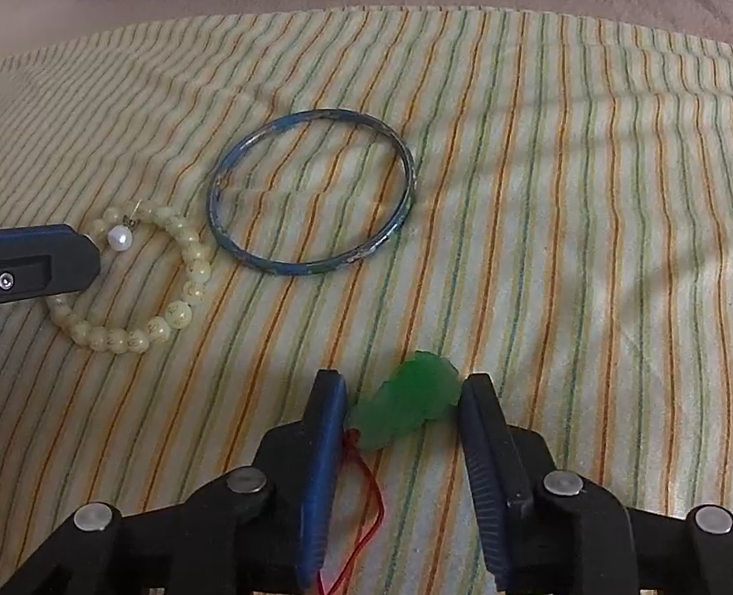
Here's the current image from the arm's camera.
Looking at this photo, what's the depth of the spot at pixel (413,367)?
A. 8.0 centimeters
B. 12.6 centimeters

B

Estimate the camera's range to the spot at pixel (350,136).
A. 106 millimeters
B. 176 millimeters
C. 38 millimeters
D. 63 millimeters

B

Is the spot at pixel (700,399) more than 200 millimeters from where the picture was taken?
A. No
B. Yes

A

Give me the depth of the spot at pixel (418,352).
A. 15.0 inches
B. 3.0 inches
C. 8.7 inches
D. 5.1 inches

D

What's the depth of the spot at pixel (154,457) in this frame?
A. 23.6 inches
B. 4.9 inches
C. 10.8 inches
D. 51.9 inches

B

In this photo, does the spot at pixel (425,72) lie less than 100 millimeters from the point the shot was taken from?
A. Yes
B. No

B

